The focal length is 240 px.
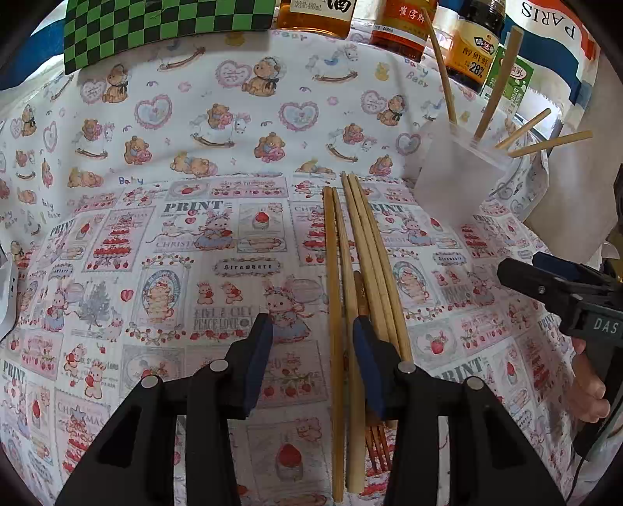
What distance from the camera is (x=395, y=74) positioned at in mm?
165

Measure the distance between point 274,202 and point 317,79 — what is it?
11.9cm

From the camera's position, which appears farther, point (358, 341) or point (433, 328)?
point (433, 328)

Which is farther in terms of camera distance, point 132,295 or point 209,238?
point 209,238

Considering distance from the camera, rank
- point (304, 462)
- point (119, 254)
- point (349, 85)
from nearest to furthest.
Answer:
point (304, 462) < point (119, 254) < point (349, 85)

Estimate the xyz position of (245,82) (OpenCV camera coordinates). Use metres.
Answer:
(-0.053, -0.146, 0.152)

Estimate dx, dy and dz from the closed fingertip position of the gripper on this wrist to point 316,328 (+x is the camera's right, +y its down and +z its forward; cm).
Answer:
(0.4, 0.5, 0.4)

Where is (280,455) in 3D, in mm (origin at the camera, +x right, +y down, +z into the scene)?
(-14, 93, 85)

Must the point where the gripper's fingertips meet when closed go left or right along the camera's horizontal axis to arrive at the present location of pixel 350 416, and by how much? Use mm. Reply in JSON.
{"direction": "right", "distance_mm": 20}

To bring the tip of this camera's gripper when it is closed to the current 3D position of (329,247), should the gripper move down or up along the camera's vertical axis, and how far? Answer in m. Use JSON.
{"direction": "up", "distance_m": 0.044}

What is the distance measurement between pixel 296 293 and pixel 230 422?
3.39 inches

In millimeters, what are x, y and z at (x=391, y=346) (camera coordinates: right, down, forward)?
(34, 36, 90)

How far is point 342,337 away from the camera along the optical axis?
13.1cm

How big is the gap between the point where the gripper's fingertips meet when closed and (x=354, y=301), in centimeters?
3.3

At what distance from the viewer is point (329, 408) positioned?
0.105 metres

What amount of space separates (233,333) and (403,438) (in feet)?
0.336

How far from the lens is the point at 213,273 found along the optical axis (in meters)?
0.146

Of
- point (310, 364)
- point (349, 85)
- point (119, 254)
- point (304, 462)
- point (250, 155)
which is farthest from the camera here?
point (250, 155)

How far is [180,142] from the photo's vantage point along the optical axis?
17.6 centimetres

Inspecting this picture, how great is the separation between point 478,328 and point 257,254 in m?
0.179

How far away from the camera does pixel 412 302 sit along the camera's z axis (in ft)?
0.514

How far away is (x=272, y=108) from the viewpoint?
178 mm

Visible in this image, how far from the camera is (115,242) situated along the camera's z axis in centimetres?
14.6

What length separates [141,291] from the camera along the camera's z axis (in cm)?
12.7

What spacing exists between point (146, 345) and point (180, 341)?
2.2cm

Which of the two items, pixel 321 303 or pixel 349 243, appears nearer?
pixel 321 303

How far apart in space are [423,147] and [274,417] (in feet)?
0.977
